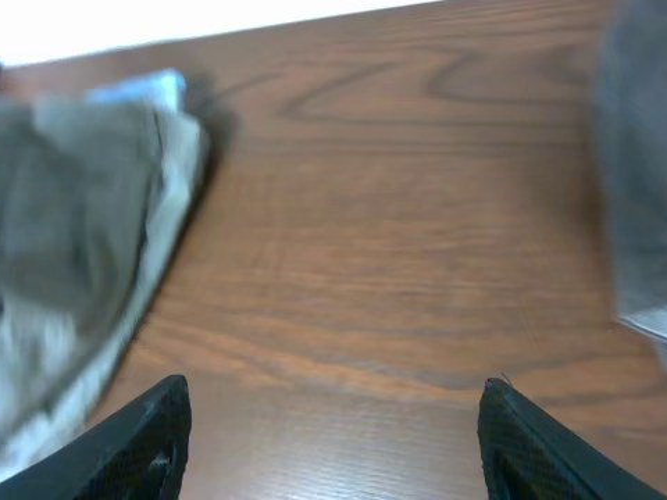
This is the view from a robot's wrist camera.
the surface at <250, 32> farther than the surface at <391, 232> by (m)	0.115
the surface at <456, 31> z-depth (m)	0.390
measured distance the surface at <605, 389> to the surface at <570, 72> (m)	0.235
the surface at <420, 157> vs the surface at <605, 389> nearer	surface at <605, 389>
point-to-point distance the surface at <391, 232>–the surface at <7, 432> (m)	0.368
